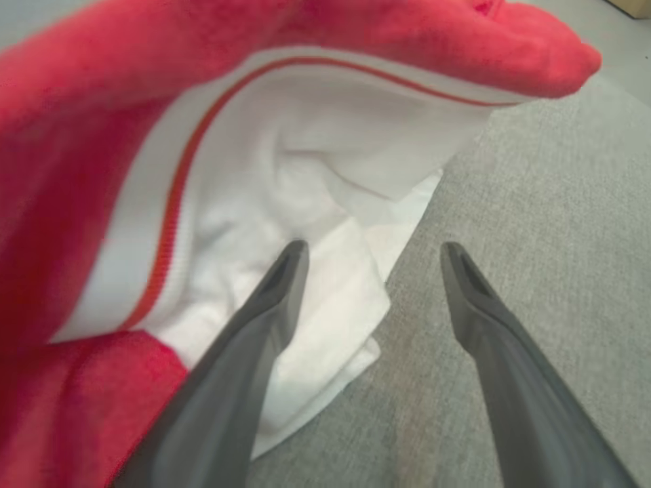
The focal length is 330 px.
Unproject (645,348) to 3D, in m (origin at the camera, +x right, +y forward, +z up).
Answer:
(0.139, 0.127, -0.046)

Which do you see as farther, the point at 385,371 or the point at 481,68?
the point at 385,371

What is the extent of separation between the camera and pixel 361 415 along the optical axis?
0.100 metres

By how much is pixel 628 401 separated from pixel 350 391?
111mm

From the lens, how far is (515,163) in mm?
171

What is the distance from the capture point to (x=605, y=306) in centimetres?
13.3

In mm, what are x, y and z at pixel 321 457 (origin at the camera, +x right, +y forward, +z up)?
(-1, 94, -60)

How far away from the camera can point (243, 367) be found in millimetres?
70

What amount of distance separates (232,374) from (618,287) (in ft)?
0.566

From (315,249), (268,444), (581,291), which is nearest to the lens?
(268,444)

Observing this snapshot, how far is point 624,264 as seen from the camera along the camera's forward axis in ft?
0.484

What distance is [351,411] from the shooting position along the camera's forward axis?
0.330ft

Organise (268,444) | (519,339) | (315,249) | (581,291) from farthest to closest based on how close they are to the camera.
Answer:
1. (581,291)
2. (315,249)
3. (268,444)
4. (519,339)

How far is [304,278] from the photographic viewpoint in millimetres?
100

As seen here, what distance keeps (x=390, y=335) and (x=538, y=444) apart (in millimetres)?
64

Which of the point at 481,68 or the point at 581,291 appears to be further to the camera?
the point at 581,291

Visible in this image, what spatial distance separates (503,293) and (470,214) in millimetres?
40

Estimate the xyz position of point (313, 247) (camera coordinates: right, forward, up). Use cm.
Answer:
(-0.4, 11.5, -0.1)

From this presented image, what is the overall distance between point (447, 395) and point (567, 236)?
4.13 inches

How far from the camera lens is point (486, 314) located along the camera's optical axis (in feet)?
0.238

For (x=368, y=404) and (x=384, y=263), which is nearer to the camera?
(x=368, y=404)

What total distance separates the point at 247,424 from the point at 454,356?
0.244 feet

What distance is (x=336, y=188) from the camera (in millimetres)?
134
